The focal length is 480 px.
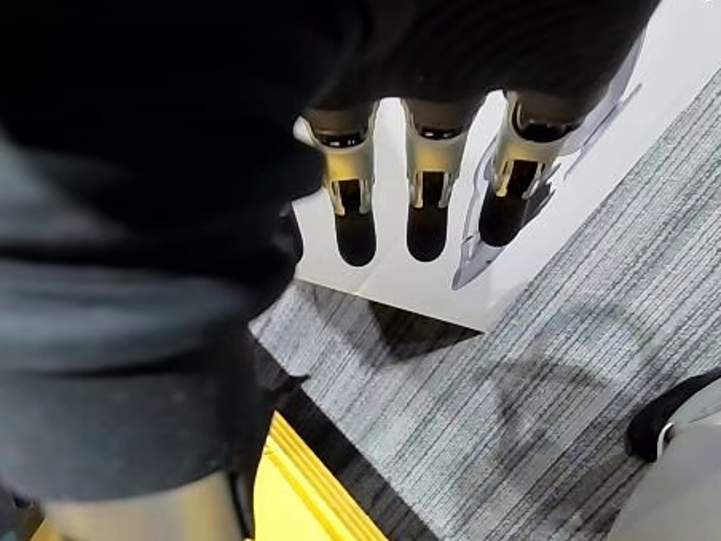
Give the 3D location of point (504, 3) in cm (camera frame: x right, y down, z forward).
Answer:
(1.9, -3.5, 6.8)

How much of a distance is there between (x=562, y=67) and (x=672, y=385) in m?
0.535

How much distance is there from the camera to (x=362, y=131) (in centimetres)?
13.1

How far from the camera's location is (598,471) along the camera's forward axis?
505 mm

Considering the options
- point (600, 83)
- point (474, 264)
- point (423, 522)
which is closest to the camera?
point (600, 83)

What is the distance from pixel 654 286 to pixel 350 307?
1.255ft

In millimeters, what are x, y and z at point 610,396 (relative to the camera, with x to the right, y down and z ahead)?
(283, 143, 513)

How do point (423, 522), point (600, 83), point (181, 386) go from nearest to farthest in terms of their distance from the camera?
point (181, 386), point (600, 83), point (423, 522)

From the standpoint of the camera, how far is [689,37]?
41.8 cm

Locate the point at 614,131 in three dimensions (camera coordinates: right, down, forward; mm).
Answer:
(228, -123, 434)

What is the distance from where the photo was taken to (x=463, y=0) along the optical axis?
0.220 ft

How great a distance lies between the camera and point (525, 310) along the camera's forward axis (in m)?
0.567

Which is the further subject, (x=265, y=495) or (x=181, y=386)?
(x=265, y=495)

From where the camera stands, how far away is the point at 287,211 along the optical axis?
75 millimetres

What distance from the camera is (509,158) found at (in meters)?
0.138

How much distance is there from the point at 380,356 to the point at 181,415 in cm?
59.8

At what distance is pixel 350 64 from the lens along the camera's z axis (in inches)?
2.74

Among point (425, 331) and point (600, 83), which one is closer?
point (600, 83)

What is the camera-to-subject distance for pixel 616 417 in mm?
507

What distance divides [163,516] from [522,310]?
55.2 centimetres

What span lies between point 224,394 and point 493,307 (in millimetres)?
497

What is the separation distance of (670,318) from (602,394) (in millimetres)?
111
